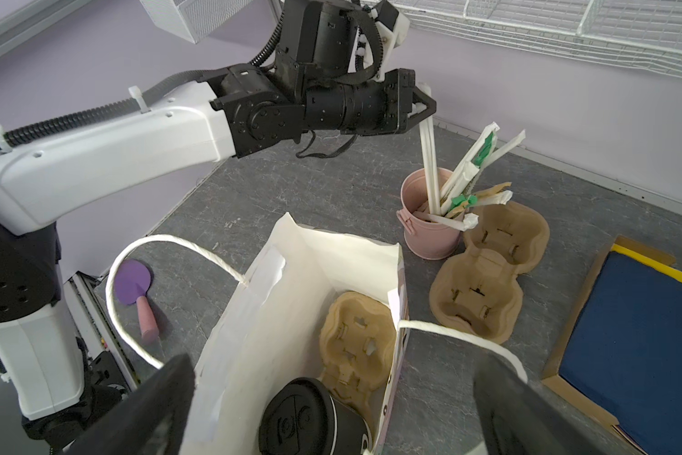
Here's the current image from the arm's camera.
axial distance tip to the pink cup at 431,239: 32 centimetres
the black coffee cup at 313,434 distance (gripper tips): 26 centimetres
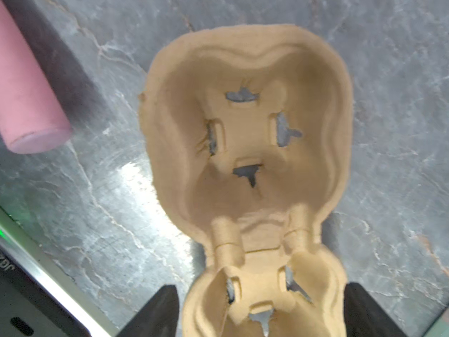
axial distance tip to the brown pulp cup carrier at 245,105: 10 centimetres
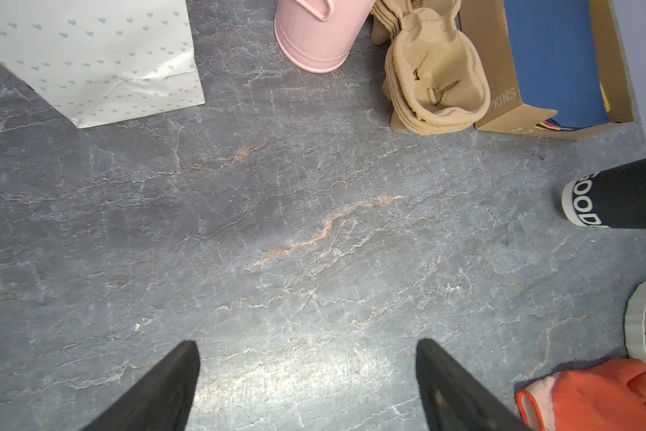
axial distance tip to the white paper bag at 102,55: 13 centimetres
